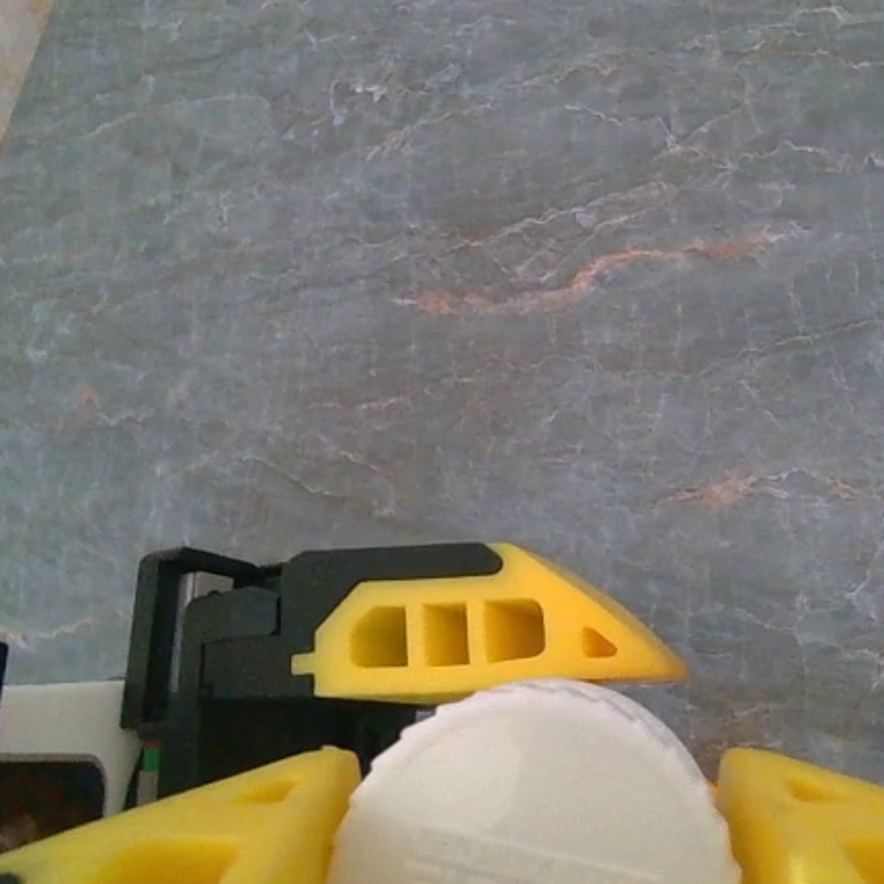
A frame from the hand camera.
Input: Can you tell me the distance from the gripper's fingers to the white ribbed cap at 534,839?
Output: ~1.5 cm
